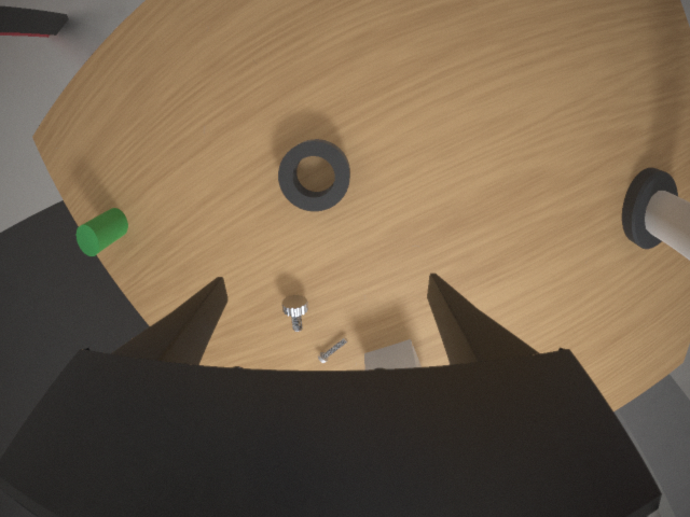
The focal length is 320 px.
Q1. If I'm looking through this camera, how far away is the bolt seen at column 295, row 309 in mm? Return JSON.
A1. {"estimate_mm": 281}

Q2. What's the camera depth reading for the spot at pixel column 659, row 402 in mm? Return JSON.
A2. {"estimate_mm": 1074}

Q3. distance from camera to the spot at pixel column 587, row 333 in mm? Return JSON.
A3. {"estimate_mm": 319}

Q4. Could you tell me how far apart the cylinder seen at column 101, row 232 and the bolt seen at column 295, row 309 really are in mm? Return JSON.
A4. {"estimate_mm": 197}

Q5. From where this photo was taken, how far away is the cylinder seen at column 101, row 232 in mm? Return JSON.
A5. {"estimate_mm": 235}

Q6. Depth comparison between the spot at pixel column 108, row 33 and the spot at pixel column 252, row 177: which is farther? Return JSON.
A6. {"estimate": "spot at pixel column 108, row 33"}

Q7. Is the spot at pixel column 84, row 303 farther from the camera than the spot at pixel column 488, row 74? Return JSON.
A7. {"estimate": true}

